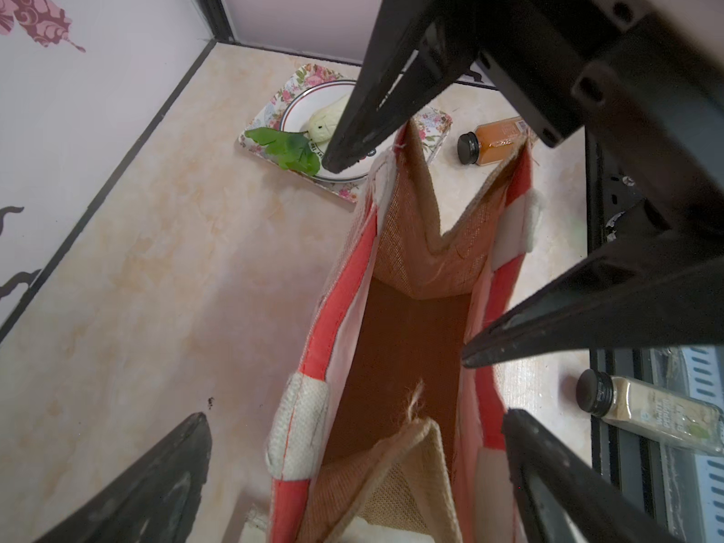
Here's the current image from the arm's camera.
[request] L/R offset to the orange spice jar at [492, 140] from the tips? Use a full sentence.
[reply] The arm's lateral step to align the jaws with the orange spice jar at [492, 140] is 19.9 centimeters right.
[request] L/R offset to the leaf at [299, 155] from the tips? Use a full sentence.
[reply] The arm's lateral step to align the jaws with the leaf at [299, 155] is 7.7 centimeters left.
[request] would 20 centimeters of forward travel leave the gripper short of the leaf at [299, 155]
(Y/N)
[reply] Y
[request] How far forward of the tool tip is the orange spice jar at [492, 140], along the tool axis? Use a full sentence.
[reply] Only counting the approach direction, the orange spice jar at [492, 140] is forward of the fingertip plane by 39.9 centimeters.
